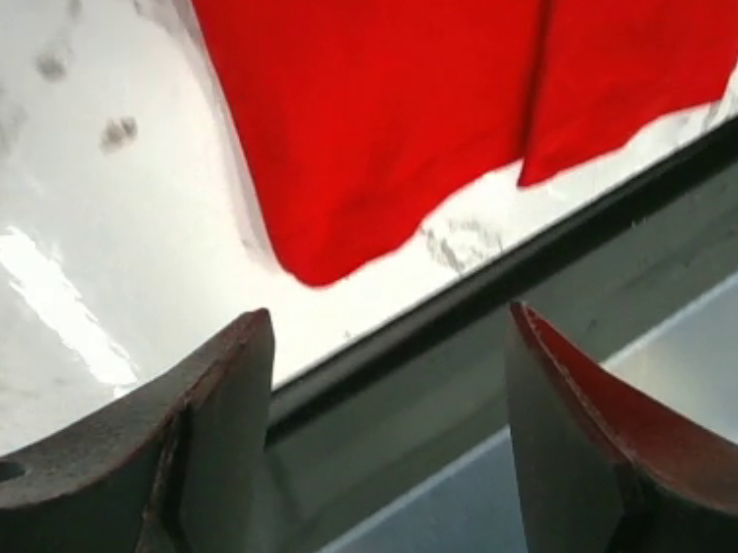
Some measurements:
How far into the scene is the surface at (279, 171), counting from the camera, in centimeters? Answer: 22 centimetres
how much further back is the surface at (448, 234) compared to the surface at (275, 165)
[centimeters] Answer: 8 centimetres
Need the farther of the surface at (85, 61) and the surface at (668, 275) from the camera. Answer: the surface at (668, 275)
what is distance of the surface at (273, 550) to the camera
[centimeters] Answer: 39 centimetres
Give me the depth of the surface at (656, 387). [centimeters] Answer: 54 centimetres
